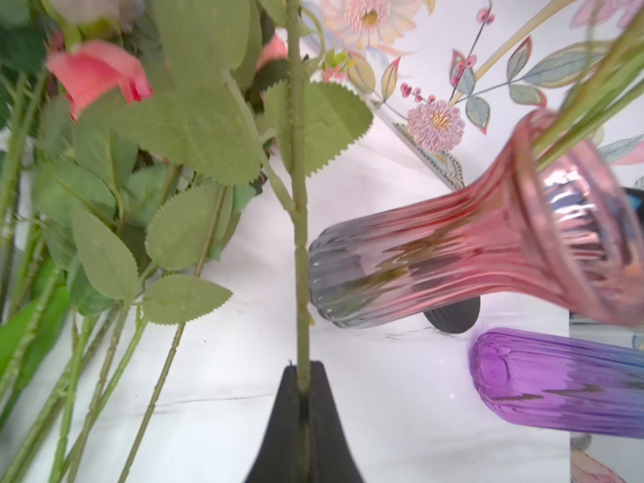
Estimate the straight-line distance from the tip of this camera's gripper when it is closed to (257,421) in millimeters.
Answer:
177

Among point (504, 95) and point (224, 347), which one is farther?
point (504, 95)

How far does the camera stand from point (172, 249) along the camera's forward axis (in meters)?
0.174

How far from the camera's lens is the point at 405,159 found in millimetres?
430

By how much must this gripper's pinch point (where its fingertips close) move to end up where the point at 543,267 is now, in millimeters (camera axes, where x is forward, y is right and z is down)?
(25, 99, -38)

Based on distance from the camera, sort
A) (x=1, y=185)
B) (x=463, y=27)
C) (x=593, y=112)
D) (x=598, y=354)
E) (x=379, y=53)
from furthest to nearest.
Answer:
(x=379, y=53) > (x=463, y=27) > (x=598, y=354) > (x=1, y=185) > (x=593, y=112)

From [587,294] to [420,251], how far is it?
81mm

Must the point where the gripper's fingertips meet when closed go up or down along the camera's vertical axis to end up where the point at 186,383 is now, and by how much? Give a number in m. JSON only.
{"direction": "down", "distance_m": 0.061}

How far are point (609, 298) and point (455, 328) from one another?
277 mm

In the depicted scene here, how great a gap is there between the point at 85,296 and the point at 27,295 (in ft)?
0.146

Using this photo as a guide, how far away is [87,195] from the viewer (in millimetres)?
154

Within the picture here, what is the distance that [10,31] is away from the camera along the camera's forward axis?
0.560 feet

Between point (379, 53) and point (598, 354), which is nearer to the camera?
point (598, 354)

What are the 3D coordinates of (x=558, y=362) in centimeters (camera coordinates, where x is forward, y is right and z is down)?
(32.4, 25.4, 12.2)

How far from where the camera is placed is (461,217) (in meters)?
0.162

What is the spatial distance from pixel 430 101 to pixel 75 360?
49.0 cm

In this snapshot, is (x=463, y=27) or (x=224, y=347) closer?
(x=224, y=347)

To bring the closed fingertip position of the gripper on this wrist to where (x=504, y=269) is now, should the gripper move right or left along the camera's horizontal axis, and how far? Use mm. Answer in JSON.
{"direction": "right", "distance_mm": 97}

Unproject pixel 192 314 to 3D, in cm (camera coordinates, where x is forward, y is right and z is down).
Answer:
(18.7, -9.3, 4.8)

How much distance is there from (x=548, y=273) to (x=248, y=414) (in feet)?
0.759

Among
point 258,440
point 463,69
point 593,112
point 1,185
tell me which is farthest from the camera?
point 463,69

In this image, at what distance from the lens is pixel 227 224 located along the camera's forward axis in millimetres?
193

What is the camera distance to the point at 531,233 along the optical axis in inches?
4.72

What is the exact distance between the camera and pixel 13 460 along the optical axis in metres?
0.153

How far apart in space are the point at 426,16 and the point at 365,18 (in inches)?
3.08

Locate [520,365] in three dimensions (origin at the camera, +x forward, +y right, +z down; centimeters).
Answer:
(34.9, 23.2, 13.7)

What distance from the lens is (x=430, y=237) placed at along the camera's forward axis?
18.1 centimetres
